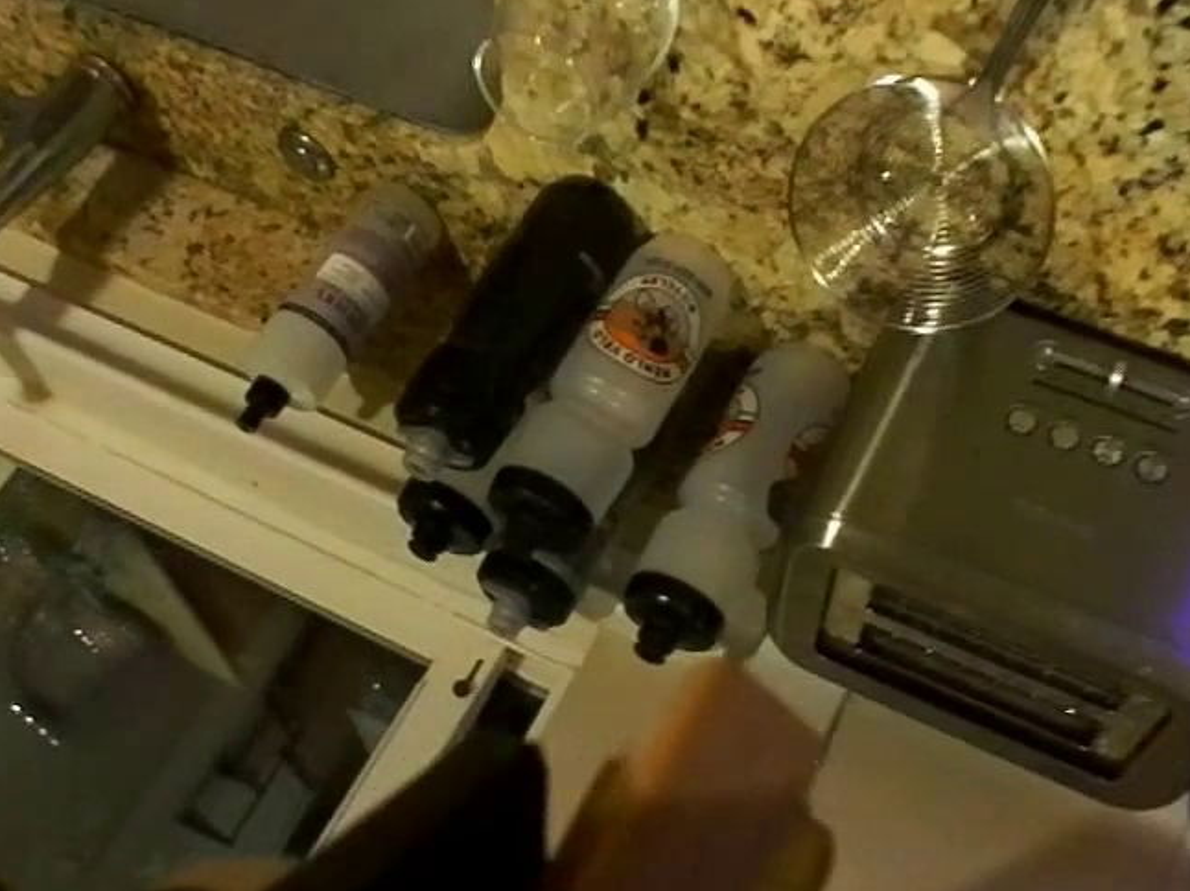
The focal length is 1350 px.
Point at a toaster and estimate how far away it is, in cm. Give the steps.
Pixel: (1061, 512)
Edge pixels: (967, 739), (1134, 344)
Size in the image = √((1134 - 967)² + (739 - 344)²) = 429 px
Actual size ≈ 24.6 cm
Distance = focal length · actual size / size in the image = 1350 · 24.6 / 429 = 77.4 cm
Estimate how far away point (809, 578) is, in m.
0.76
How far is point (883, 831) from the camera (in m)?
0.88
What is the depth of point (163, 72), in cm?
103.0
